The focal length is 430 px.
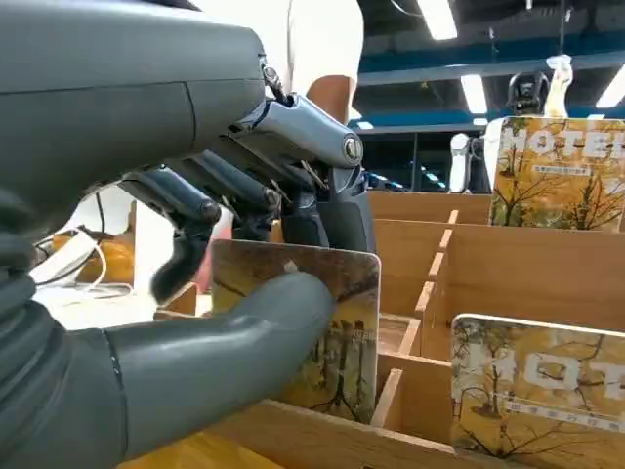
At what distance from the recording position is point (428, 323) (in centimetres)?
16.1

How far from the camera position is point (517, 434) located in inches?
3.41

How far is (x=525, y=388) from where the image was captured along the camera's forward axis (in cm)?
8.2

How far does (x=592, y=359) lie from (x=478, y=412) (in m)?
0.03

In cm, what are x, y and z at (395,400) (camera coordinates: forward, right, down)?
(11.8, 2.4, 4.7)

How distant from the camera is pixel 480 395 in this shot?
0.285 ft

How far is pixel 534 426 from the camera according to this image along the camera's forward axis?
8.4cm

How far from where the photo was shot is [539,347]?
7.7 cm

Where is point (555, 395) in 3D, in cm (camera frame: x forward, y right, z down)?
(8.0, 4.7, 3.1)

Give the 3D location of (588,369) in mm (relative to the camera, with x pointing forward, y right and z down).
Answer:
(75, 50, 24)

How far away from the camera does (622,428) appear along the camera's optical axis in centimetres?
7.6

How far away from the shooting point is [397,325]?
218 millimetres

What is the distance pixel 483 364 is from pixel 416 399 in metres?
0.05

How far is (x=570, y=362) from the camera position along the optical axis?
76 mm
